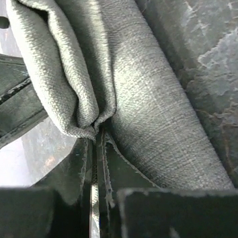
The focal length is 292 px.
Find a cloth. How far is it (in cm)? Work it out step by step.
Pixel: (85, 75)
Endpoints: (45, 109), (160, 47)
Size in the image = sqrt((160 - 45)**2 + (109 - 47)**2) = 131 px
True size ~ 5.4 cm
Distance from the camera = focal length * true size / size in the image = 292 * 5.4 / 131 = 12.0 cm
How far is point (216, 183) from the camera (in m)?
0.10
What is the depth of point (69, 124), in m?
0.12
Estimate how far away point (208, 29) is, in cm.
10.1
